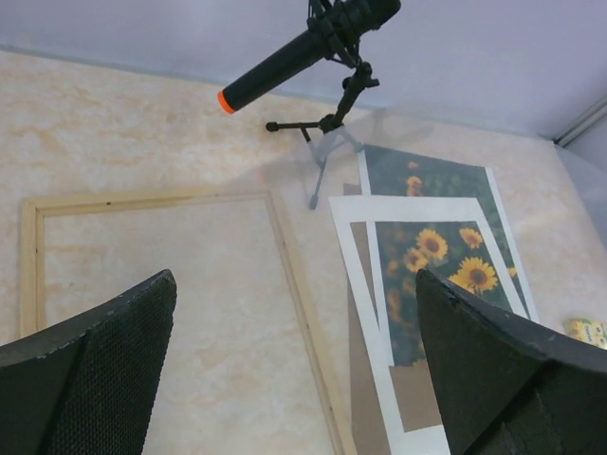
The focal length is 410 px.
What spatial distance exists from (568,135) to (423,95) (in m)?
0.41

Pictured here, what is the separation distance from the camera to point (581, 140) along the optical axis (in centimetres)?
94.1

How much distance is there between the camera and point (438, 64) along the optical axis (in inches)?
29.65

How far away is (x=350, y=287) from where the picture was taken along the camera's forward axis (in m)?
0.59

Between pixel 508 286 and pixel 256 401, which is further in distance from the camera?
pixel 508 286

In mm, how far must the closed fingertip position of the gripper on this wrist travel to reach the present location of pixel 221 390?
376

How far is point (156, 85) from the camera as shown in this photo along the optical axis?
2.180 ft

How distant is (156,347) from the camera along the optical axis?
0.12 m

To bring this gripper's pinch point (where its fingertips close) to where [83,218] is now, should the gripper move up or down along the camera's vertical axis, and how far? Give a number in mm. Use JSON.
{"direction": "up", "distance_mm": 31}

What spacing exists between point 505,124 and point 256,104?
564mm

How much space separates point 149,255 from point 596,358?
0.52 meters

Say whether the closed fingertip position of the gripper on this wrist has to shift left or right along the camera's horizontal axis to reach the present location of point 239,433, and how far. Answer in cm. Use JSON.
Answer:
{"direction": "left", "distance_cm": 6.9}

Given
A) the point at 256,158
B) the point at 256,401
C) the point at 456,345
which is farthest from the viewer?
the point at 256,158

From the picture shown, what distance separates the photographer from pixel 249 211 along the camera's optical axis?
600 mm

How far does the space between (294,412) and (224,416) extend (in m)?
0.08

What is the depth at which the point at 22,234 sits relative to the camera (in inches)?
18.98

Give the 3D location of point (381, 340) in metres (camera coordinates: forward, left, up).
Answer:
(0.563, -0.107, -0.155)

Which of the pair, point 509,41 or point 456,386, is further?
point 509,41

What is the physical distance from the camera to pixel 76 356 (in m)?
0.08

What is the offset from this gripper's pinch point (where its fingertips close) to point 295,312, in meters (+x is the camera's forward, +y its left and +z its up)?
(0.397, 0.008, -0.094)

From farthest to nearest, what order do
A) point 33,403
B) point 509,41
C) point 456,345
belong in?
1. point 509,41
2. point 456,345
3. point 33,403

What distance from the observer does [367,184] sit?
69.8 centimetres

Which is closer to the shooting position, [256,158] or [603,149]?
[256,158]

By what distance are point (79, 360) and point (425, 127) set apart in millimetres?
828

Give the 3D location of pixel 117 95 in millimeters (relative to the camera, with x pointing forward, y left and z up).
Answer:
(630, 291, 206)

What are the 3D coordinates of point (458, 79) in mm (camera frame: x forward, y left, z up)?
(786, -296, 284)

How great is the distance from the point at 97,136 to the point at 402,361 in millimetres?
535
